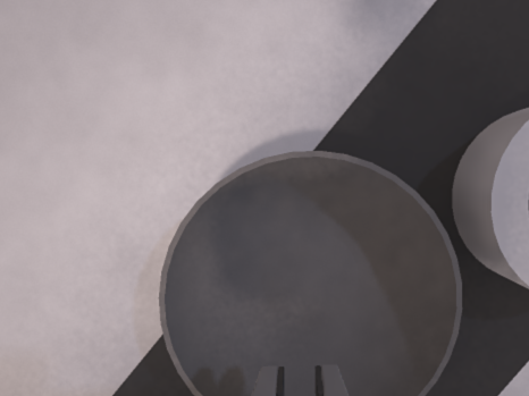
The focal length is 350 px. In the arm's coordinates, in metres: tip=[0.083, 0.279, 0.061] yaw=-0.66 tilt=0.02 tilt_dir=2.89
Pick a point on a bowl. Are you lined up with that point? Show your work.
Bowl: at (311, 285)
Where the gripper would land: (301, 299)
Error right in the picture ≈ 0.007 m
Error up in the picture ≈ 0.009 m
Picture right, in the arm's axes = (cos(yaw), sin(yaw)) = (cos(-0.66), sin(-0.66)) = (0.790, -0.613)
Picture up, in the arm's axes = (-sin(yaw), cos(yaw)) = (0.613, 0.790)
Move = error right * picture right + error up * picture up = 0.007 * (0.790, -0.613) + 0.009 * (0.613, 0.790) = (0.011, 0.003) m
New position = tip + move = (0.083, 0.279) + (0.011, 0.003) = (0.094, 0.282) m
Length of the move = sqrt(0.011^2 + 0.003^2) = 0.011 m
Lined up (within 0.02 m)? 0.011 < 0.02, so yes
